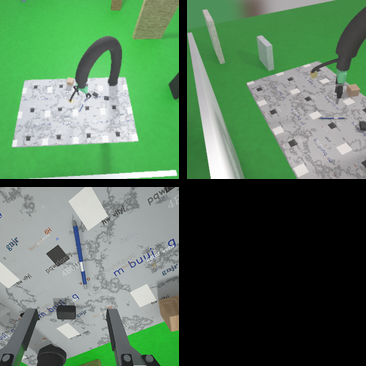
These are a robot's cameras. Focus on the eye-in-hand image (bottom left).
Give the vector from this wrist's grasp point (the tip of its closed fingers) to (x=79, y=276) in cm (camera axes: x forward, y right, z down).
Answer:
(14.8, -0.5, -3.6)

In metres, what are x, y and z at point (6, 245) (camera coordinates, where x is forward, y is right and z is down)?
(0.246, -0.153, -0.058)

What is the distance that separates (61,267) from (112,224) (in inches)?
4.91

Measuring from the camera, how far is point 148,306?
328mm

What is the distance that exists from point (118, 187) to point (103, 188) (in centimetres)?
2.2

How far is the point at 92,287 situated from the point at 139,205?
175 millimetres

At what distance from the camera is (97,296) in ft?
1.023

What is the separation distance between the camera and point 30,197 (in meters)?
0.208

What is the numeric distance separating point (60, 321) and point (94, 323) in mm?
90

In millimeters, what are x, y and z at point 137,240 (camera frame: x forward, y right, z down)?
(246, 85, -65)

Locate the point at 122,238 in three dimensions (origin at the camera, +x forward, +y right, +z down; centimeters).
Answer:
(24.4, 5.8, -6.8)

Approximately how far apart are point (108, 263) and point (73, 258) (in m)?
0.068

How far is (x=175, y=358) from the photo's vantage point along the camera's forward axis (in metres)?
1.965

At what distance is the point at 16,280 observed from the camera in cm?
28.7

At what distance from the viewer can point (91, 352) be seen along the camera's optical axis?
74.28 inches

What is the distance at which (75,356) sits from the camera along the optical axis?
6.378 feet

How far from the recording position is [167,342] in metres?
1.774

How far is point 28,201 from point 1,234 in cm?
7.9

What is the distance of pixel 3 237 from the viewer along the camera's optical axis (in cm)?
23.9
